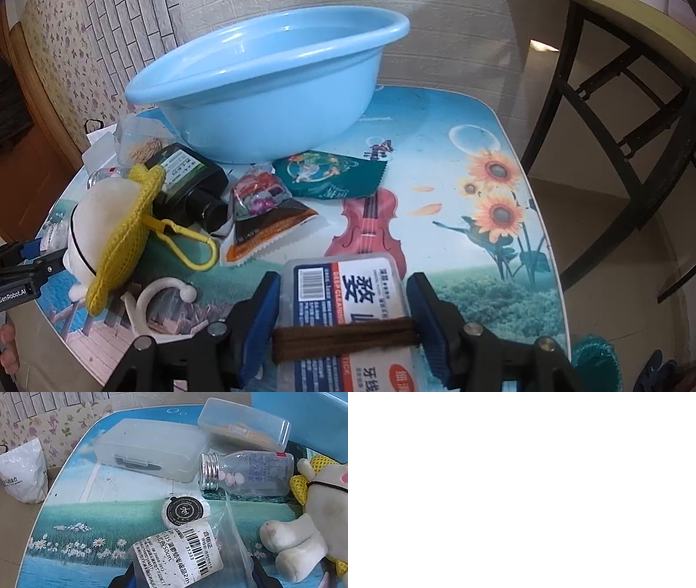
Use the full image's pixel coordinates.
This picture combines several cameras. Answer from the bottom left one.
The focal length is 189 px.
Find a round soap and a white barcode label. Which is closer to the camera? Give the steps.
Round soap: at (185, 512), depth ≈ 14.4 cm
White barcode label: at (182, 563), depth ≈ 9.8 cm
Depths: 9.8 < 14.4
Answer: white barcode label
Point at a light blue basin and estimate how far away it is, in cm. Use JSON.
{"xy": [316, 407], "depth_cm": 13.8}
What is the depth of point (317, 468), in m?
0.141
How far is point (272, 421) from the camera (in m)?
0.148
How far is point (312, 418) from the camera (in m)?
0.154
